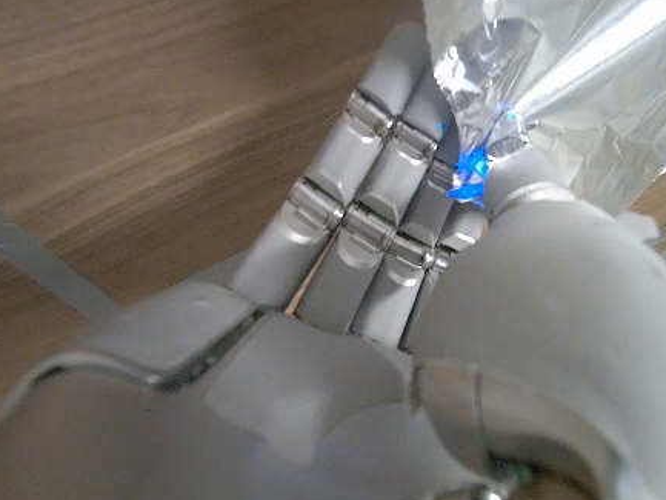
[INFO] more remote of the spot at (x=342, y=179) and the spot at (x=177, y=242): spot at (x=177, y=242)
[INFO] the spot at (x=203, y=254) camera depth (inches): 10.2
[INFO] distance from camera to the spot at (x=194, y=102) (inches): 8.0
[INFO] depth of the spot at (x=325, y=80) (inches): 8.2
[INFO] closest between the spot at (x=122, y=217) and the spot at (x=365, y=225): spot at (x=365, y=225)
